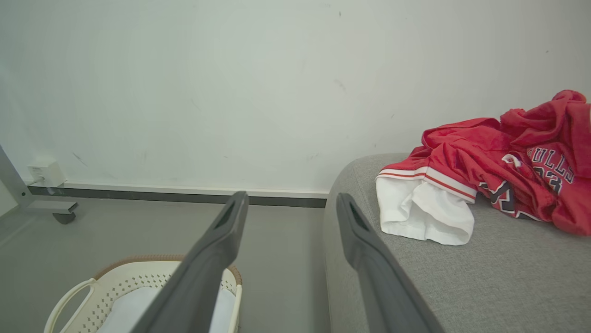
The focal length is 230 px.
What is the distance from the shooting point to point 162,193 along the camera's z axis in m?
0.842

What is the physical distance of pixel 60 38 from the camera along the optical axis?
57.7 centimetres

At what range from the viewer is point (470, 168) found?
0.865 feet

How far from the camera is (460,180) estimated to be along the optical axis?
0.903 ft

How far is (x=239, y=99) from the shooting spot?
0.652 meters

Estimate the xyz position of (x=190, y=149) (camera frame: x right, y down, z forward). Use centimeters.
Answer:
(-34.6, -11.4, 74.6)

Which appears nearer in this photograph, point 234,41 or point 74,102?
point 234,41

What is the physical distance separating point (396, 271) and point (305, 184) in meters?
0.735

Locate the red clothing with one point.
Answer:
[498,157]

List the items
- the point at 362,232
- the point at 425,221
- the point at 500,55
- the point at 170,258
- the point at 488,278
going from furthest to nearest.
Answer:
the point at 500,55
the point at 170,258
the point at 425,221
the point at 488,278
the point at 362,232

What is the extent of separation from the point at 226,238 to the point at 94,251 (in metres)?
0.840

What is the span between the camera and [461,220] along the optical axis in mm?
266

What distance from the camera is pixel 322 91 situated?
0.630 meters

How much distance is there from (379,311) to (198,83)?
71.8cm

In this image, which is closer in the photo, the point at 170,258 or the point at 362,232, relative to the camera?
the point at 362,232

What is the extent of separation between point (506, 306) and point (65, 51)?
3.442ft

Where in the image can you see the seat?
(462, 286)

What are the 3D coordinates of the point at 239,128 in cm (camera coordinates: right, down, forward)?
(-17.2, -17.1, 69.9)

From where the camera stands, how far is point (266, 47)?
0.578 m
